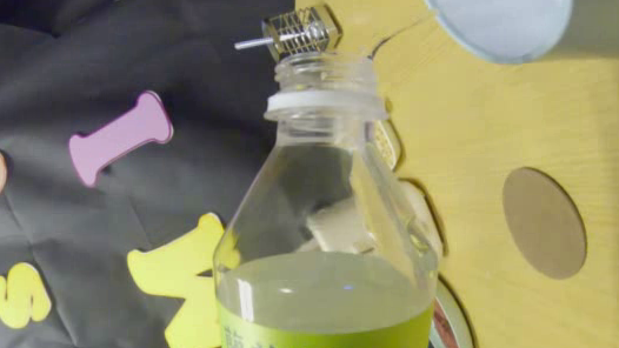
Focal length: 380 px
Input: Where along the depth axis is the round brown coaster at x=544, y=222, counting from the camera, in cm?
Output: It's 29.7 centimeters away.
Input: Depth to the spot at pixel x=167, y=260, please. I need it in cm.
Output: That's 86.9 centimeters.
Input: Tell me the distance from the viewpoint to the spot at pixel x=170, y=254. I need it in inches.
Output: Estimated at 34.3 inches.
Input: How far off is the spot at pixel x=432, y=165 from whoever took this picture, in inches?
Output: Somewhere near 21.3 inches.
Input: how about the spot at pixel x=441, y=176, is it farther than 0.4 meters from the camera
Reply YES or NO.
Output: YES
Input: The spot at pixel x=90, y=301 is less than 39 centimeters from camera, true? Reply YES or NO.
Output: NO
